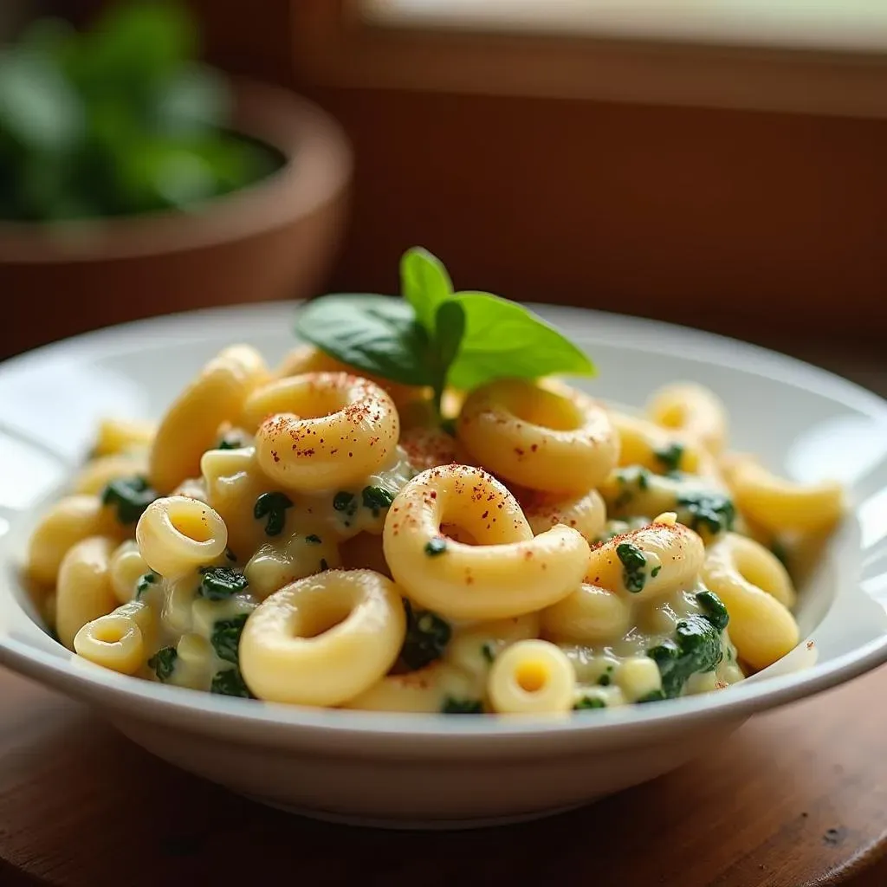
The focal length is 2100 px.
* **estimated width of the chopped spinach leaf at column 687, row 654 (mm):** 10
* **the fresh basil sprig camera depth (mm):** 454
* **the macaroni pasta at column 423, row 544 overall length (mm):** 152
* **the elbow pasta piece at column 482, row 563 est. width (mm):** 26
